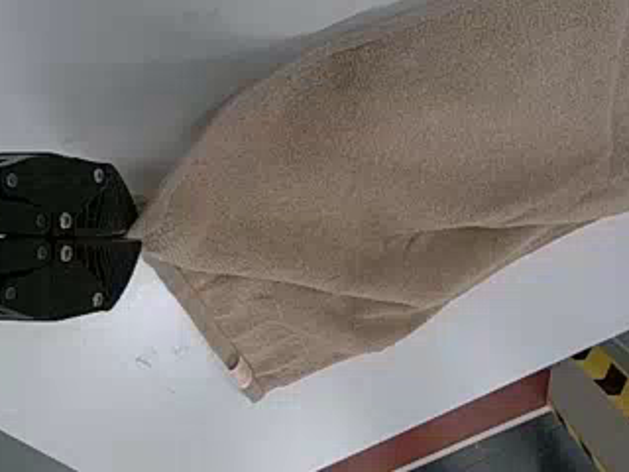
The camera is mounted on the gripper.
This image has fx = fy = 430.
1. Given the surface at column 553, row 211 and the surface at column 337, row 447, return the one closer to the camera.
The surface at column 553, row 211.
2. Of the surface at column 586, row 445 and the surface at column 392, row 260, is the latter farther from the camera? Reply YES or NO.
NO.
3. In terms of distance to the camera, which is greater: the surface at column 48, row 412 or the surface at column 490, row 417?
The surface at column 490, row 417.
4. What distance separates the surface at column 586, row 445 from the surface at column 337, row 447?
2553 mm.
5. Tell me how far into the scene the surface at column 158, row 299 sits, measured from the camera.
313 mm.
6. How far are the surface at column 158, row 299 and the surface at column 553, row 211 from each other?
311 mm.
